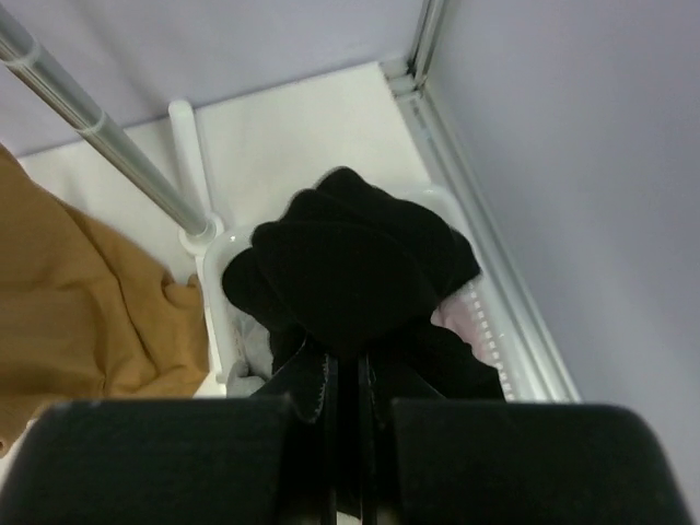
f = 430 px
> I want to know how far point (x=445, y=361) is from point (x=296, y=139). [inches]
Close to 19.3 in.
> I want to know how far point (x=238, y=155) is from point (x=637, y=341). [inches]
Close to 19.7 in.
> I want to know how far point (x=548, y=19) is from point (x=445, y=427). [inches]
Close to 18.1 in.
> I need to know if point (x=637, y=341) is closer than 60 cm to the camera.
Yep
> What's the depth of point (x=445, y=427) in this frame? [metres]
Roughly 0.037 m from the viewpoint.
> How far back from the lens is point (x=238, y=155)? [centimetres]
55.7 cm, roughly.
